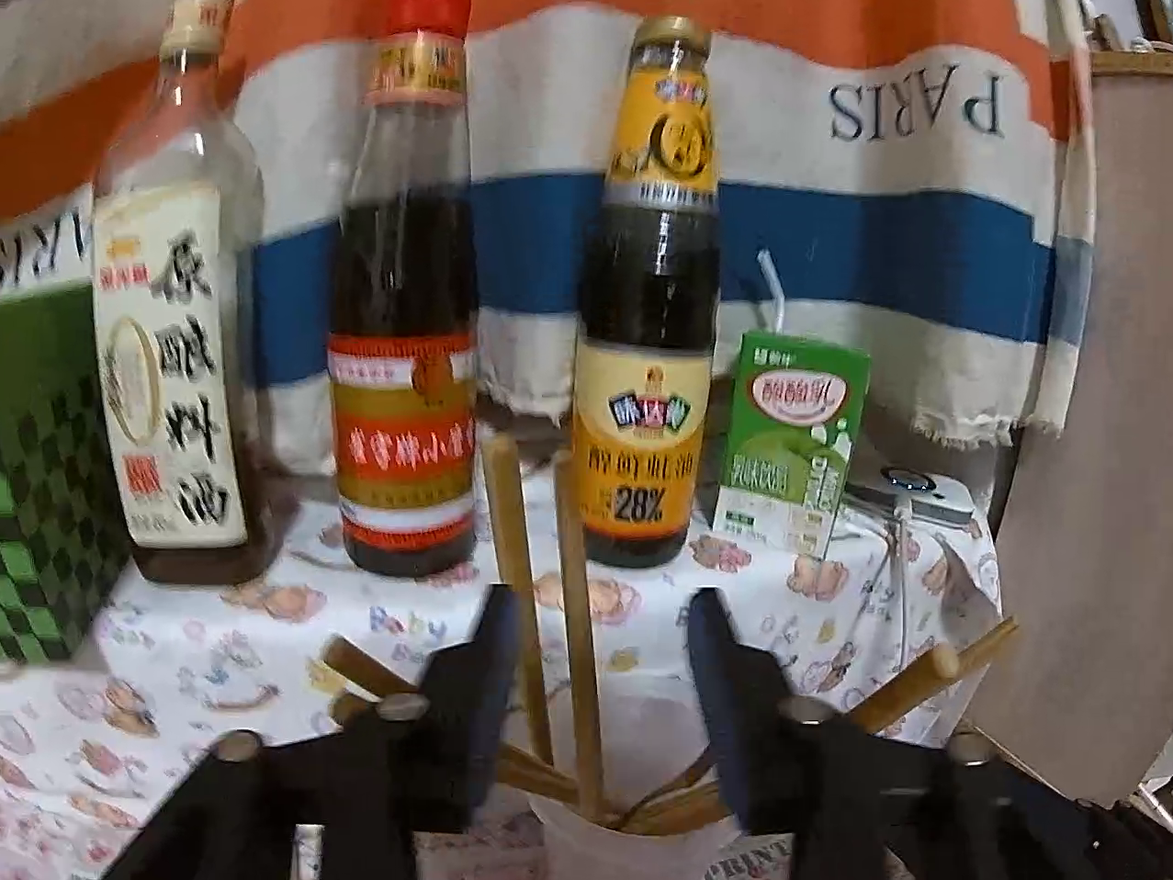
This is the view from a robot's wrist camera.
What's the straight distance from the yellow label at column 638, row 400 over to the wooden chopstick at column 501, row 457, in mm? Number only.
112
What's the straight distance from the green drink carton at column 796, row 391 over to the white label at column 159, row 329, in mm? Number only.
276
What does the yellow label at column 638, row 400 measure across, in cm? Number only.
6
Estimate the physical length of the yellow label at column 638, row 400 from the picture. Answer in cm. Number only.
8
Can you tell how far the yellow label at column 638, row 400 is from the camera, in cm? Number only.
23
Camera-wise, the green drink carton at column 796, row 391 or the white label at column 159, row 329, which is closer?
white label
